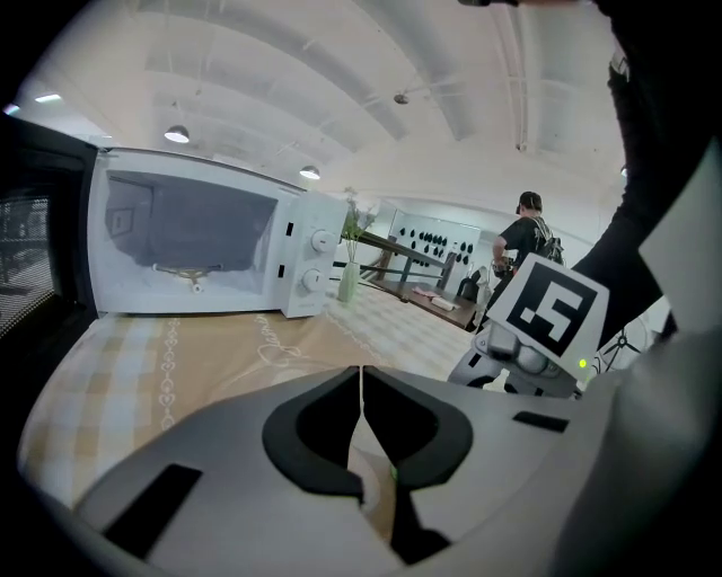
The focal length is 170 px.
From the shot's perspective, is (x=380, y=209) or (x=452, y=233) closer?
(x=452, y=233)

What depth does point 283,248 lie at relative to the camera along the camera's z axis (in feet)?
0.97

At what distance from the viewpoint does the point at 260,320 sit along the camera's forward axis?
0.984 feet

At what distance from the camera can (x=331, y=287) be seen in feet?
2.06

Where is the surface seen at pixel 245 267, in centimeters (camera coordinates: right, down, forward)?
(-29.8, -4.8, 39.7)

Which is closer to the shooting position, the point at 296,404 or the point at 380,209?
the point at 296,404

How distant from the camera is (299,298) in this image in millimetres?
320

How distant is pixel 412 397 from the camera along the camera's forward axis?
67mm

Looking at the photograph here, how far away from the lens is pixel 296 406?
0.196 feet

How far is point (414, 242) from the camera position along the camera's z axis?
531.2cm

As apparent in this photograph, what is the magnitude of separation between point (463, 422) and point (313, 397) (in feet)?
0.20

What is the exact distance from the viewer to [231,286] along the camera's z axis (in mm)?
301

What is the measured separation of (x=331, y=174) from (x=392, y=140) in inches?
88.55

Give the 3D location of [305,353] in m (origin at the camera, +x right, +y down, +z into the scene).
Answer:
(-0.088, 0.109, 0.259)

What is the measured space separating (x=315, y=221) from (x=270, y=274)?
5.02 inches

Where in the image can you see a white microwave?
(191, 236)

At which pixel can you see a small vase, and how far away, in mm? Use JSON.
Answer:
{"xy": [346, 281], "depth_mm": 525}

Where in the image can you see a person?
(526, 242)

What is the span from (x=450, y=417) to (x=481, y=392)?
0.03 m
